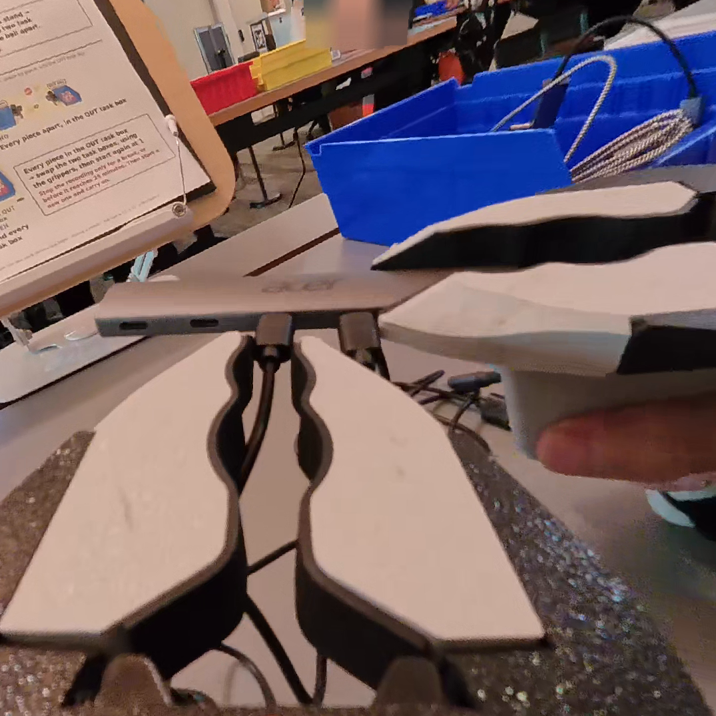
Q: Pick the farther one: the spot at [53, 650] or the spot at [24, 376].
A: the spot at [24, 376]
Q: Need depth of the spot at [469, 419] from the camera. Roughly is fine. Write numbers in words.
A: twelve inches
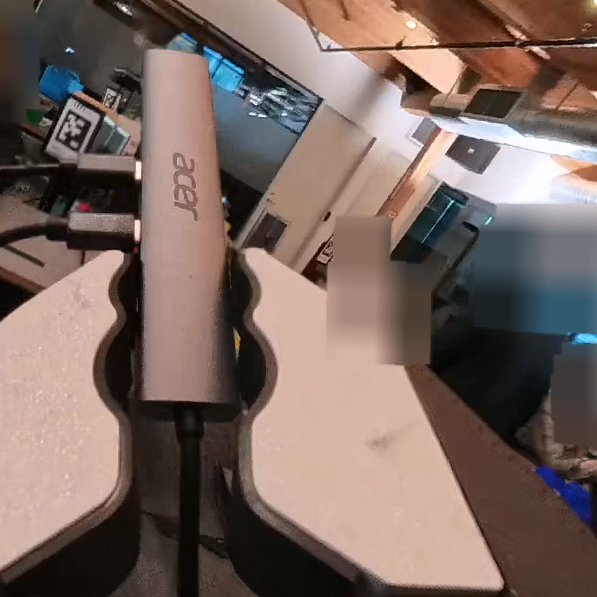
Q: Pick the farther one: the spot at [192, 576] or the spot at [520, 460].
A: the spot at [192, 576]
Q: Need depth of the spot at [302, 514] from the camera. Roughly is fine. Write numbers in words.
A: three inches
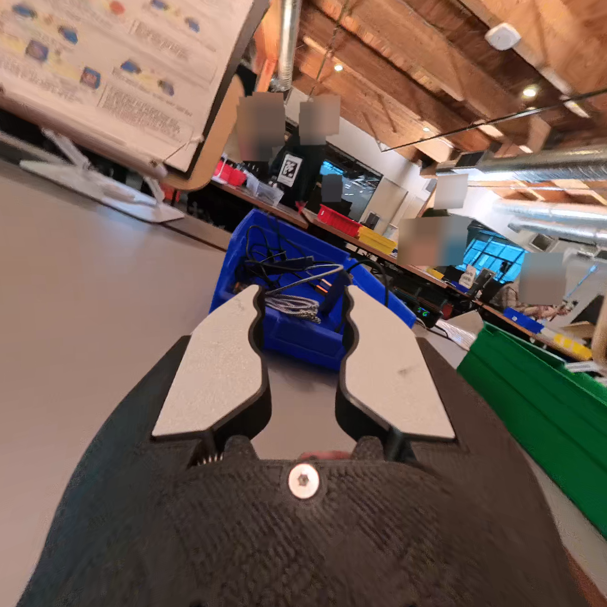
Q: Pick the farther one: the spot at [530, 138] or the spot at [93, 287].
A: the spot at [530, 138]
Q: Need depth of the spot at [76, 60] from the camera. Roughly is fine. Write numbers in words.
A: fifteen inches
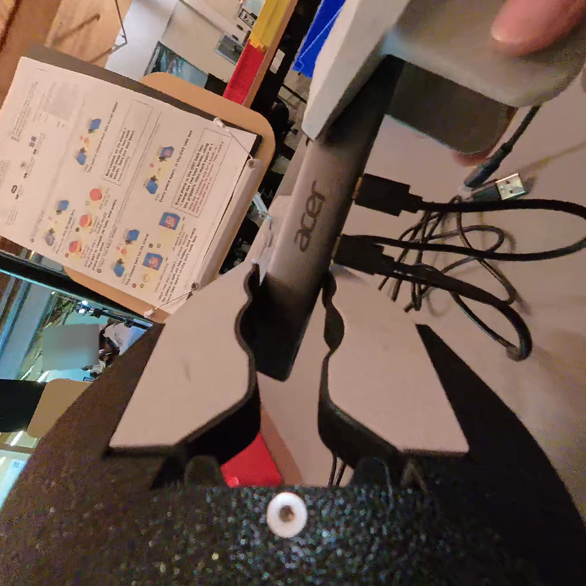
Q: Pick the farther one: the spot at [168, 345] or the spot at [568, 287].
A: the spot at [568, 287]
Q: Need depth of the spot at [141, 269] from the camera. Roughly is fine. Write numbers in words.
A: nineteen inches
